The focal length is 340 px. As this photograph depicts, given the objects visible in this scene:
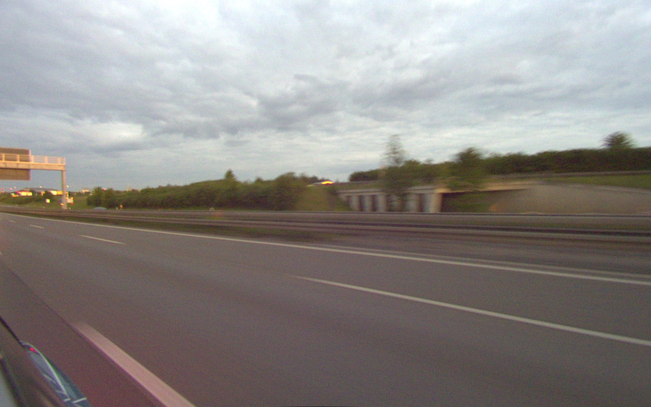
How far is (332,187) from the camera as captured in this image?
6983cm

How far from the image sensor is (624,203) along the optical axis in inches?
1637

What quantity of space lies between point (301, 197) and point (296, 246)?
52.9 meters

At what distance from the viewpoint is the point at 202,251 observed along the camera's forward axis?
39.1 feet

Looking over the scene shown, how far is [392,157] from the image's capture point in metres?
41.0

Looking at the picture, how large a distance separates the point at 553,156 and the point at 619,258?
64.9 metres

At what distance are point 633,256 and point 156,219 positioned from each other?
30044 mm

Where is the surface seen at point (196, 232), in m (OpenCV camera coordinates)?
(-7.21, 1.71, 19.73)

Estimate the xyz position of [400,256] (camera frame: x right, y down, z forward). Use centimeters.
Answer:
(234, 153, 986)

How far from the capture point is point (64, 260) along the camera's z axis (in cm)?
1005

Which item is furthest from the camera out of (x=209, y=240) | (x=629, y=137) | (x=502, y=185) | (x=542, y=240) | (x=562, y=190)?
(x=629, y=137)

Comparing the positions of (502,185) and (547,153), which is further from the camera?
(547,153)

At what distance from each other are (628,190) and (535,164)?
2340 cm

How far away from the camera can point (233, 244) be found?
14.2 m

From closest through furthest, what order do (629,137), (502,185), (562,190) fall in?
1. (562,190)
2. (502,185)
3. (629,137)

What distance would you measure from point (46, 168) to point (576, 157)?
85702 millimetres

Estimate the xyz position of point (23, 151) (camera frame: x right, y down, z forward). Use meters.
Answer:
(-41.38, -6.82, 47.08)

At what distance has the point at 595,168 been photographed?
58.4m

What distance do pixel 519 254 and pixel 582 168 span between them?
63643 mm

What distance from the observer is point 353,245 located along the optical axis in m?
12.5

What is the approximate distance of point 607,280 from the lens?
650cm

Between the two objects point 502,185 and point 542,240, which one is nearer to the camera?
point 542,240
